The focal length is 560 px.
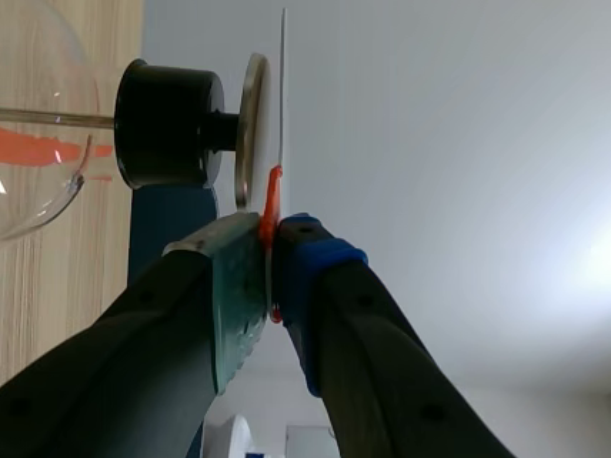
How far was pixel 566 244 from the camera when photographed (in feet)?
5.696

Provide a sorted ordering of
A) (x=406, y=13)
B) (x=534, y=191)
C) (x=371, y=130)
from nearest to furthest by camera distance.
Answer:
(x=406, y=13) < (x=371, y=130) < (x=534, y=191)

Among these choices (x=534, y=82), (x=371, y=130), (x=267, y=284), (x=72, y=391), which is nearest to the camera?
(x=72, y=391)

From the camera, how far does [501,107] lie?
1.314 meters

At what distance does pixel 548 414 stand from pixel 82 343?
3.024 meters

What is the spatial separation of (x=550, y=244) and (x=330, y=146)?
81.1 cm

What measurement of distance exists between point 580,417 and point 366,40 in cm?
234.5

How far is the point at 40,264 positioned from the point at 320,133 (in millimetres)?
1106

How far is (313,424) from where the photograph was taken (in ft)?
8.791

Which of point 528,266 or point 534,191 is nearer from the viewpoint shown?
point 534,191

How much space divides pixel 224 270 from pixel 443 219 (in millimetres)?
1625

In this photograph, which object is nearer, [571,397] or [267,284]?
[267,284]

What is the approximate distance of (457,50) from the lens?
46.93 inches

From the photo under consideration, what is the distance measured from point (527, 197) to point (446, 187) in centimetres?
24.1

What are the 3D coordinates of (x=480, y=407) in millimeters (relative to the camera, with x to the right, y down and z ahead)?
(858, 875, 2710)

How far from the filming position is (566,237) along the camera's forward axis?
170.9 centimetres

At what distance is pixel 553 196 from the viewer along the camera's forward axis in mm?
1558

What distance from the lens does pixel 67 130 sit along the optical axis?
0.526ft

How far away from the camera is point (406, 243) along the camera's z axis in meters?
1.784

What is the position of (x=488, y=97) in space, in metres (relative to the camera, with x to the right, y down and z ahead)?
(0.431, -0.309, 1.292)

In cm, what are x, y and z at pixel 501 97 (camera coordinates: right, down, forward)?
(46.2, -30.9, 129.0)

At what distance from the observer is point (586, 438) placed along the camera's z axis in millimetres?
2636
